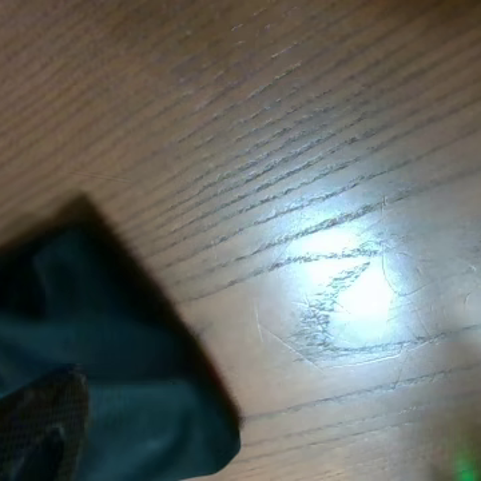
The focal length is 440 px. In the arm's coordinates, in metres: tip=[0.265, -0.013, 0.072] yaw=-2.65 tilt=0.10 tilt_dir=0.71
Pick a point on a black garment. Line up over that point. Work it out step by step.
Black garment: at (51, 306)
Spot straight below the gripper: (319, 232)
Gap right in the picture ~ -0.122 m
Gap up in the picture ~ -0.043 m
Picture right, in the arm's axes = (cos(yaw), sin(yaw)) = (cos(-2.65), sin(-2.65)) = (-0.882, -0.472)
Picture up, in the arm's axes = (-sin(yaw), cos(yaw)) = (0.472, -0.882)
Move = gap right * picture right + gap up * picture up = -0.122 * (-0.882, -0.472) + (-0.043) * (0.472, -0.882) = (0.087, 0.096) m
Target = tip + move = (0.265, -0.013) + (0.087, 0.096) = (0.352, 0.083) m
Length of the move = sqrt(0.087**2 + 0.096**2) = 0.130 m
Lined up to begin with (within 0.02 m)? 0.130 >= 0.02, so no
